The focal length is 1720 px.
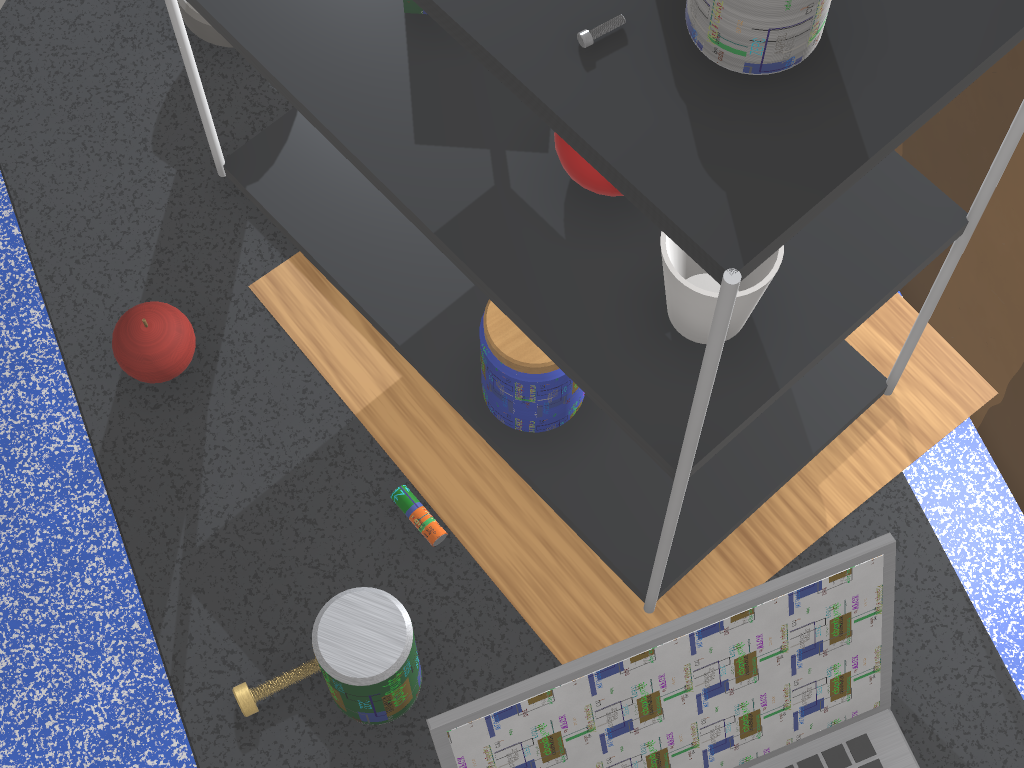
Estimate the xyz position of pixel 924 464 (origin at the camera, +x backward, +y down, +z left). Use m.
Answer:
(-1.948, 0.091, -0.467)

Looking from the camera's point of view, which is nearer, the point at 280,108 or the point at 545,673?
the point at 545,673

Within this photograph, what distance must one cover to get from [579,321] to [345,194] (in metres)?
0.387

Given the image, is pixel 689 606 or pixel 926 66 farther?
pixel 689 606

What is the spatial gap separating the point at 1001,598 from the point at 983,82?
0.579 m

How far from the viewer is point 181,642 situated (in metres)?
1.241

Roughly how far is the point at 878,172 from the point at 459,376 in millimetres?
373

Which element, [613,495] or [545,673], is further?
[613,495]

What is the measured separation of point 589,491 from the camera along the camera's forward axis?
4.164 ft

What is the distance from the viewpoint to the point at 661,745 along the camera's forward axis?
3.711 ft

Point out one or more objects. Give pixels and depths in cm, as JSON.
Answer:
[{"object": "bolt", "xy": [599, 31], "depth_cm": 81.6}]

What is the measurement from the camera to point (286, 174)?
1.378 meters

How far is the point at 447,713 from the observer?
1.032 m

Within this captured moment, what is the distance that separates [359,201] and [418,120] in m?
0.275

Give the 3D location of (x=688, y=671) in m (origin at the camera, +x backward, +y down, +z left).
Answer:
(-1.085, 0.181, -0.111)

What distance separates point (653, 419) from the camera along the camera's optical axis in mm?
1017

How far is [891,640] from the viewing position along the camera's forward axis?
45.27 inches

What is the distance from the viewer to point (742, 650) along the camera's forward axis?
109.1cm
